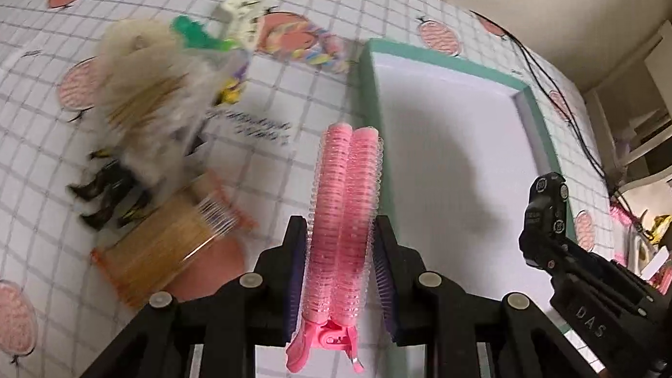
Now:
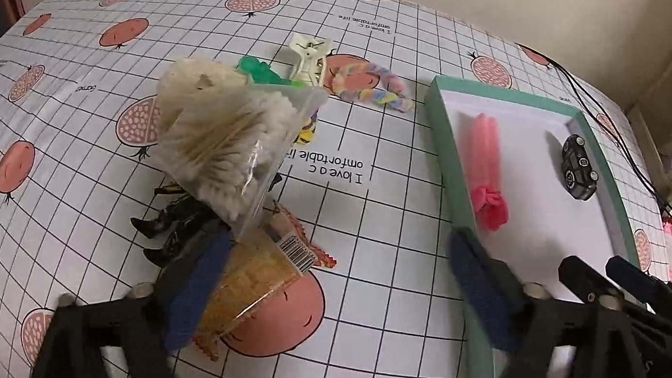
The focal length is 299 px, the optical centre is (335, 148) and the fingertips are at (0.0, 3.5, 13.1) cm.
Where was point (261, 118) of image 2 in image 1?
[183, 83]
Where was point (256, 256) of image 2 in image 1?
[176, 219]
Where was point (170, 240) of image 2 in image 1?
[102, 205]
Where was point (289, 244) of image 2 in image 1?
[207, 208]
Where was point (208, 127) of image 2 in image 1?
[134, 92]
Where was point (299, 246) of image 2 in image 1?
[217, 209]
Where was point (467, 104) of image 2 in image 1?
[403, 68]
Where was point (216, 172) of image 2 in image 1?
[138, 137]
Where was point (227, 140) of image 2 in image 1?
[150, 105]
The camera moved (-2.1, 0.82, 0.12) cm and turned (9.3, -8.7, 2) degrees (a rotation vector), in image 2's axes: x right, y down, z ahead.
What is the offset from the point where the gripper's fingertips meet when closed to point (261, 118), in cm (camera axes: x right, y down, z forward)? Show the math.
Match in image 1: (183, 83)
Lens distortion: too large to triangulate
Estimated depth ≈ 15.0 cm
Right of the camera = (x - centre x) × depth / focal length = (261 - 335) × 15.0 / 299 = -3.7 cm
Down from the camera = (y - centre y) × depth / focal length = (118 - 148) × 15.0 / 299 = -1.5 cm
From the fingertips = (right, down, depth) - fingertips = (-3.7, -1.5, 15.0) - (0.0, 3.5, 13.1) = (-3.7, -5.0, 1.9) cm
Would closing now pinch that exact spot? no
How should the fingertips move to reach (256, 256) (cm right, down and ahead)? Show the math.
Match in image 1: (176, 219)
Lens distortion: too large to triangulate
Estimated depth ≈ 14.7 cm
Right of the camera ≈ -4.2 cm
Down from the camera ≈ 5.7 cm
From the fingertips = (right, down, depth) - fingertips = (-4.2, 5.7, 14.7) - (0.0, 3.5, 13.1) = (-4.2, 2.2, 1.6) cm
Would closing now pinch that exact spot? no
